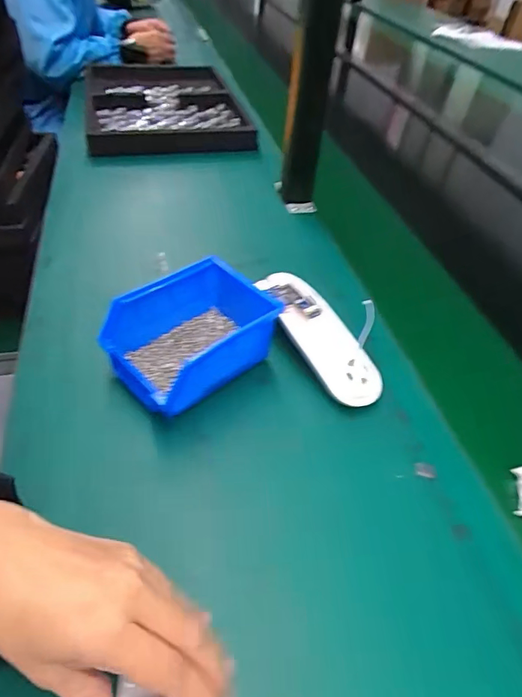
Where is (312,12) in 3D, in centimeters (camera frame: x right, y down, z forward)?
(6.6, -43.1, 59.1)

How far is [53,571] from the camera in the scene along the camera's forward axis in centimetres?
22.4

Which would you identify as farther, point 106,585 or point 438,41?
point 438,41

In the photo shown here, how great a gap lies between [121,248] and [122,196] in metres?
0.133

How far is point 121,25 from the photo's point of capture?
1151 millimetres

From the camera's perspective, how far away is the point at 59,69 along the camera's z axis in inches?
40.08

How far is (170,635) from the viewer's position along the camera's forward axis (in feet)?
0.742

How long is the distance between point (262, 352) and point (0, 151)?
0.460 meters

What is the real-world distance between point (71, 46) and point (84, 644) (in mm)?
1128

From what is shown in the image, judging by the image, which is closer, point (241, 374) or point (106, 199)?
point (241, 374)

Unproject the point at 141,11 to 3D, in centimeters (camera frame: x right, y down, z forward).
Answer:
(-38.8, -109.4, 149.2)

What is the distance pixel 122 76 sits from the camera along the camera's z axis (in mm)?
1017

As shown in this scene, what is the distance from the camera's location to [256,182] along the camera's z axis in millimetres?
748

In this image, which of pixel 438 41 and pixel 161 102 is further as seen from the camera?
pixel 438 41

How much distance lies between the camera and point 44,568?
0.737ft

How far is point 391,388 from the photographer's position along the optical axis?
0.453 m

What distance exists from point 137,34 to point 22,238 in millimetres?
750

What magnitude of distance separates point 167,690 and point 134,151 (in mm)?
801

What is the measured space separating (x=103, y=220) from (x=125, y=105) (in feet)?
1.185

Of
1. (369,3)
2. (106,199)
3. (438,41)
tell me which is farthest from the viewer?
(369,3)

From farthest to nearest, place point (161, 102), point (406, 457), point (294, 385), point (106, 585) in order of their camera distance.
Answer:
point (161, 102), point (294, 385), point (406, 457), point (106, 585)

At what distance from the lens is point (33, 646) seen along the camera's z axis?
8.40 inches

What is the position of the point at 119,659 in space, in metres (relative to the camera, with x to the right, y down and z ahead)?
(-0.064, 0.141, 0.209)
